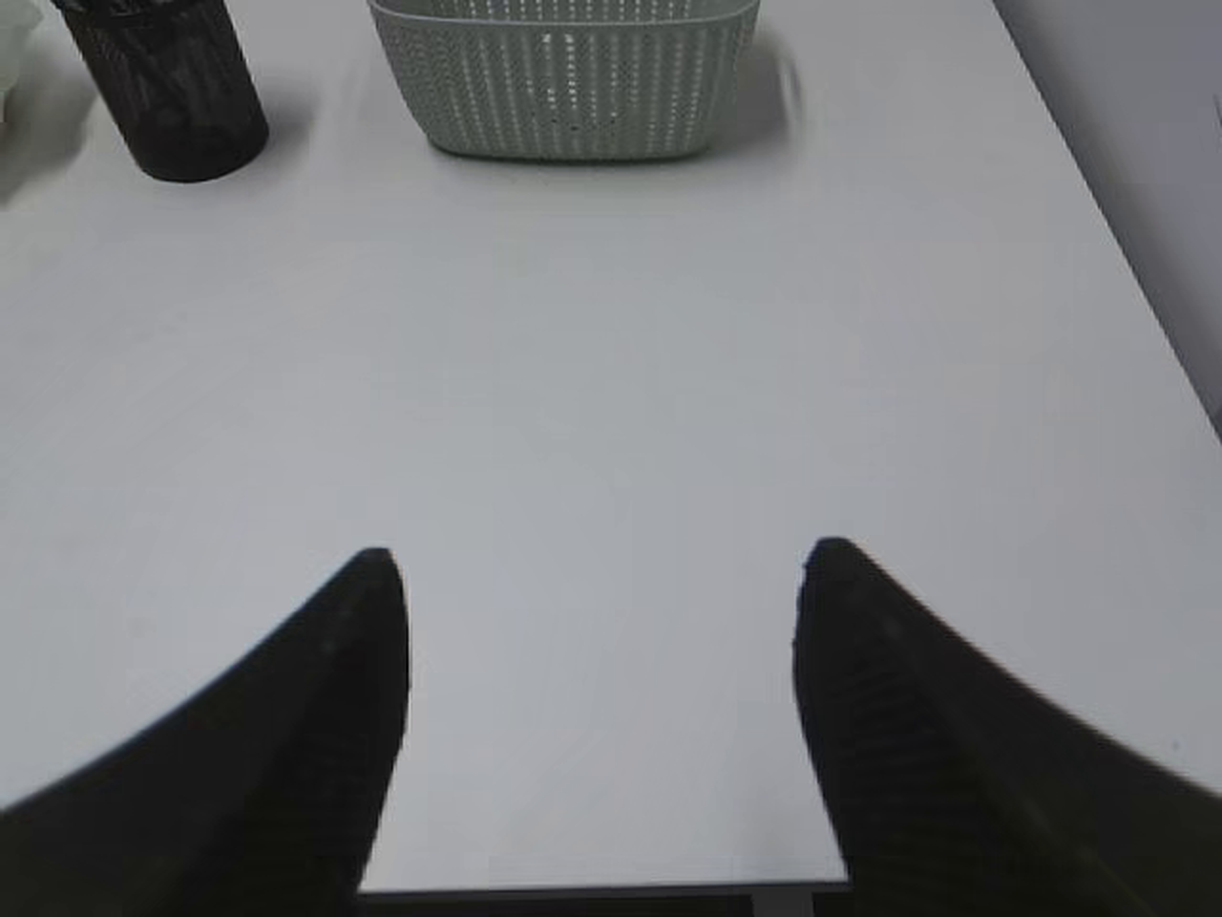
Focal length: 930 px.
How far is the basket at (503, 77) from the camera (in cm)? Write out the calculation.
Actual size ~ 17.0 cm
Edges: (398, 80), (736, 80)
Size in pixels = 736 - 398 = 338 px
Depth = focal length * actual size / size in pixels = 930 * 17.0 / 338 = 46.8 cm
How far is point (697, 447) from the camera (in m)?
0.395
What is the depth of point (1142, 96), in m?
0.479
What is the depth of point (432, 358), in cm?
42.9
